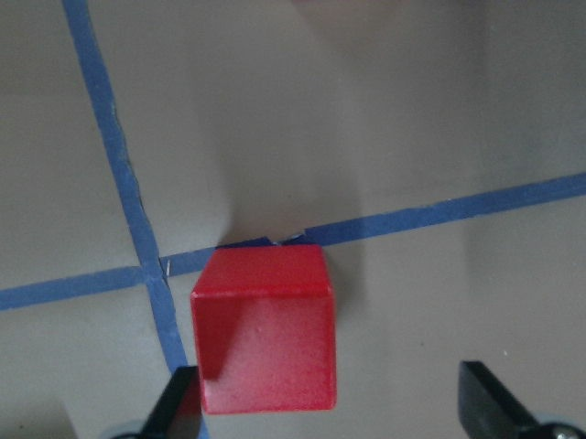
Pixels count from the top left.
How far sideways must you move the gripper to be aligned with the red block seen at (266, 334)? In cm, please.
2.1 centimeters left
